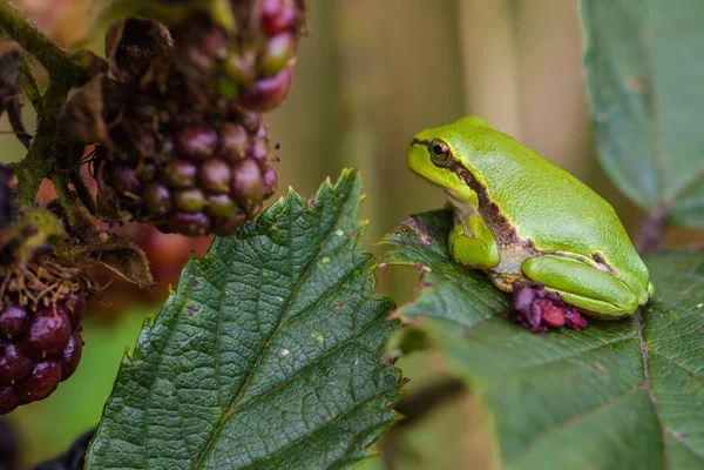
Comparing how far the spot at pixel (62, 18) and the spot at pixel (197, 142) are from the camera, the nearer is the spot at pixel (197, 142).
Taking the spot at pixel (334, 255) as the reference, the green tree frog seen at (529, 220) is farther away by 2.0 centimeters.
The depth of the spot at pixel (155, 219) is 10.2 centimeters.
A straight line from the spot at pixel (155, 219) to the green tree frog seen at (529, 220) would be 5.5 centimeters long.
